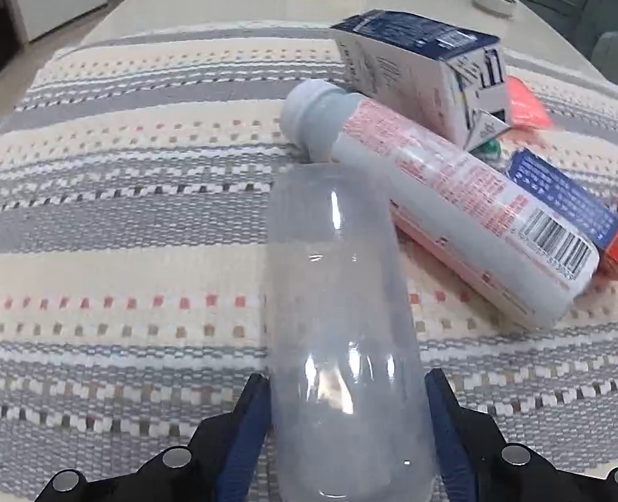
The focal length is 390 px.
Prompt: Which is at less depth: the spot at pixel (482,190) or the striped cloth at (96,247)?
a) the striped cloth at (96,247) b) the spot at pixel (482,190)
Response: b

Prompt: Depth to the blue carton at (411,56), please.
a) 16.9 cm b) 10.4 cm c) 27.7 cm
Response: a

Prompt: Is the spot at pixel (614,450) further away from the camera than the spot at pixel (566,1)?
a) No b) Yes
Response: a

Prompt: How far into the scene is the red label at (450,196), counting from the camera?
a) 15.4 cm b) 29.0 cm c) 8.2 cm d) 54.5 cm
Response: a

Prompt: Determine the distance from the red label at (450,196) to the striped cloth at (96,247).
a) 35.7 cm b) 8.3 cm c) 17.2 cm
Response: c

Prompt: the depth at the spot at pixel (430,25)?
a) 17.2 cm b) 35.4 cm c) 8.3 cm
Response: a

